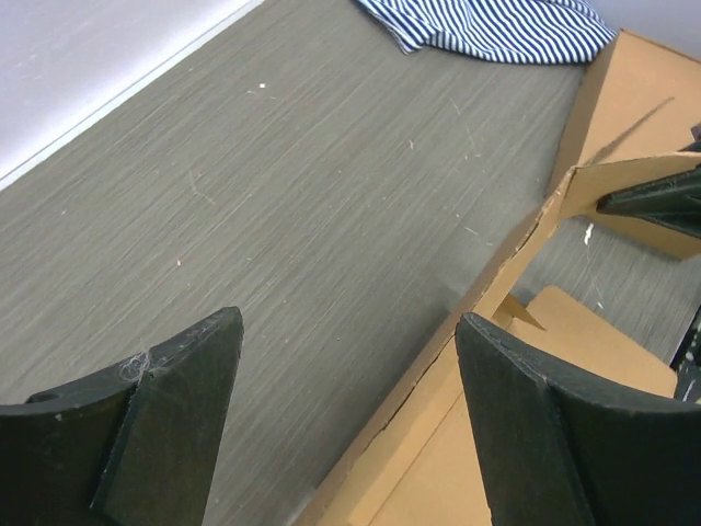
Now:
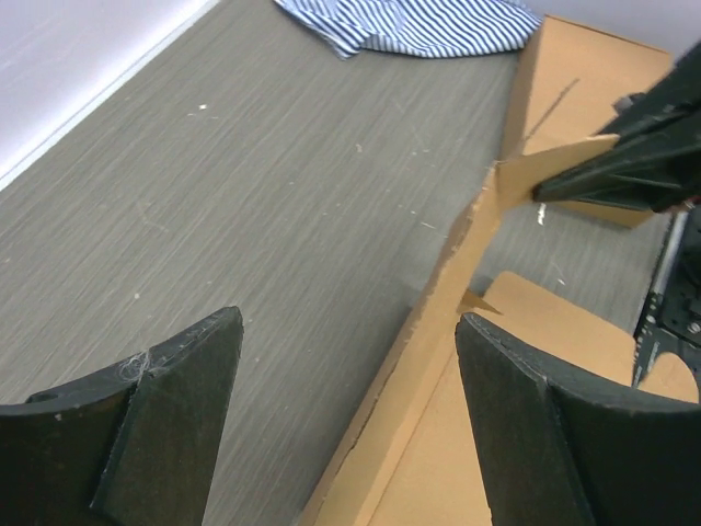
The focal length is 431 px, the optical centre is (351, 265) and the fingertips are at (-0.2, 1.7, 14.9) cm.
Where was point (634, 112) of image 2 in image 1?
out of view
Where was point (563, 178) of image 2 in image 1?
[636, 191]
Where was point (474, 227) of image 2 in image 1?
[537, 230]
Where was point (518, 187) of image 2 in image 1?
[586, 196]
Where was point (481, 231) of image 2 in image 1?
[538, 237]
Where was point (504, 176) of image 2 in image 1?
[577, 182]
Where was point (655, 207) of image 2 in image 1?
out of view
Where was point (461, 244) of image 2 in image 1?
[523, 246]
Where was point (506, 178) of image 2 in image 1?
[578, 184]
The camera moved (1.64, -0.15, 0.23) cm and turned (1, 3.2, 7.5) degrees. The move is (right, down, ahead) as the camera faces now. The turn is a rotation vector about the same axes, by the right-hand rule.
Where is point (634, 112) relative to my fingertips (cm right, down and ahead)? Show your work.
Same point in image 1: out of view, so can't triangulate
Estimated depth ≈ 21.3 cm
Right of the camera ≈ 14.2 cm
Down from the camera ≈ -7.7 cm
Offset = (right, down, depth) - fingertips = (14.2, -7.7, 21.3) - (-0.2, 1.7, 14.9) = (14.4, -9.4, 6.4) cm
If I closed now, would that point be between the fingertips? no
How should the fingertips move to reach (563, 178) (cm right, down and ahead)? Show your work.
Same point in image 1: (636, 191)
Lens distortion: small
Without the rotation = (636, 191) rotated by (-1, -3.2, -7.5) degrees = (591, 167)
Parallax in x = 591 - 563 = 28 px
Pixels from centre = 591 - 351 = 240 px
Depth = (focal length * move right - pixels from centre * move ahead) / parallax = (431 * 1.64 - 240 * 0.23) / 28 = (706.84 - 55.2) / 28 = 651.64 / 28 = 23.3 cm
Right of the camera ≈ 11.6 cm
Down from the camera ≈ -4.8 cm
Offset = (right, down, depth) - fingertips = (11.6, -4.8, 23.3) - (-0.2, 1.7, 14.9) = (11.8, -6.5, 8.4) cm
If I closed now, would that point be between the fingertips? no
